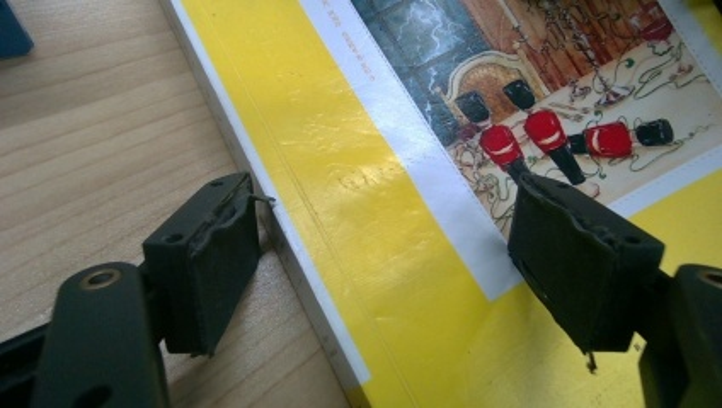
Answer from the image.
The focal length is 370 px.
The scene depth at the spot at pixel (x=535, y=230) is 3.3 inches.
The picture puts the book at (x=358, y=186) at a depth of 4.1 inches.
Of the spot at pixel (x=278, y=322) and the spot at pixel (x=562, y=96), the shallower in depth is the spot at pixel (x=278, y=322).
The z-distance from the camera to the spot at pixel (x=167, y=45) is 5.2 inches.
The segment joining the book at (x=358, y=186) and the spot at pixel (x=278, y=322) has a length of 1.6 inches.
